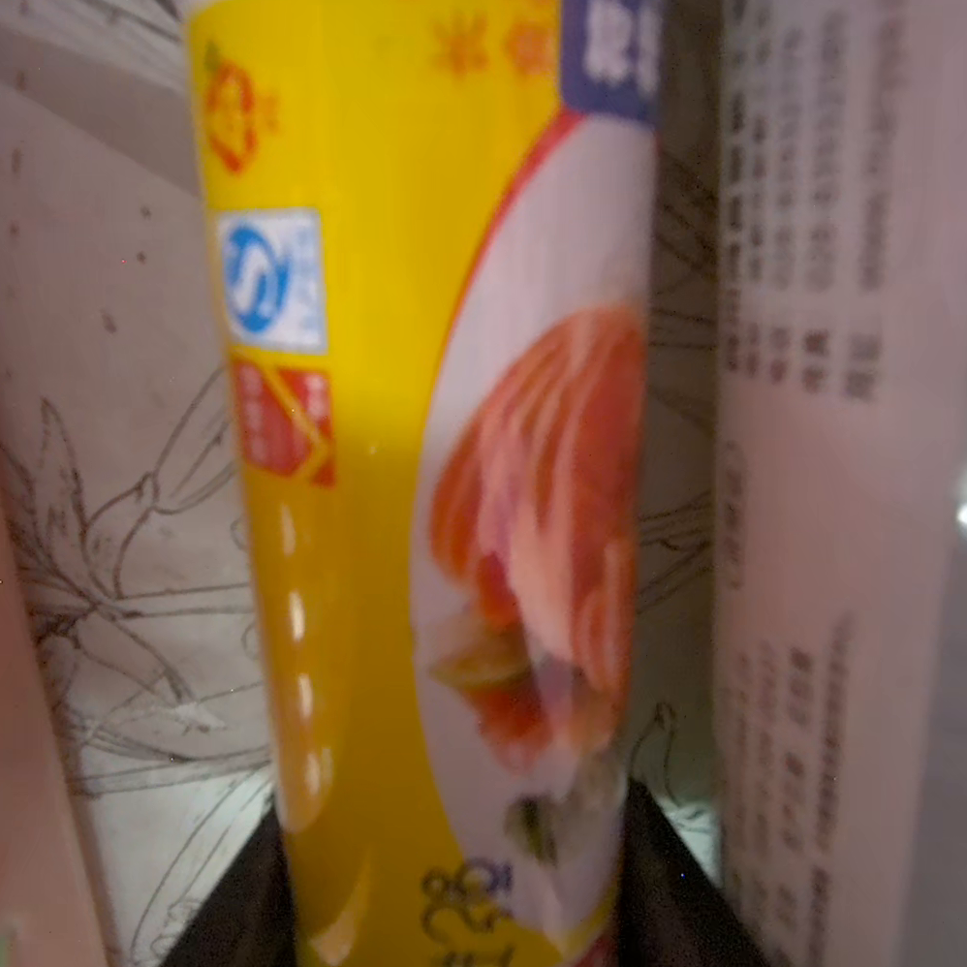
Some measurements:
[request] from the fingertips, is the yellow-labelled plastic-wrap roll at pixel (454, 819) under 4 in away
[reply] Yes.
